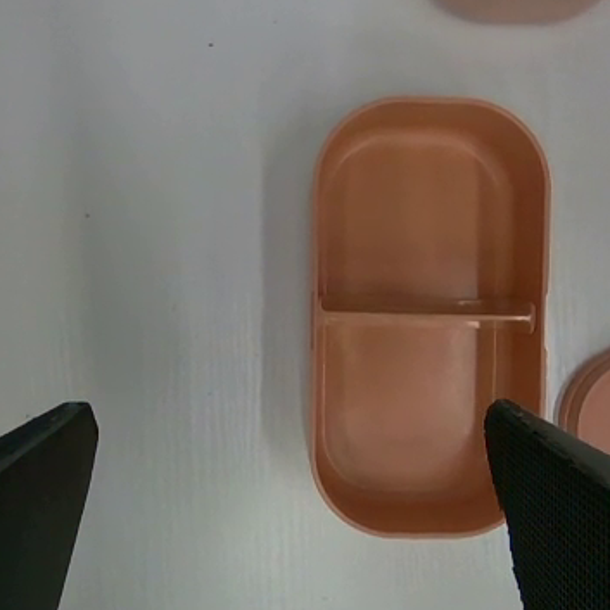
how far ahead of the gripper tips is the divided lunch box tray @ (431, 187) along its axis Answer: 17.9 centimeters
Sideways adjustment for the divided lunch box tray @ (431, 187)? Answer: 6.9 centimeters to the right
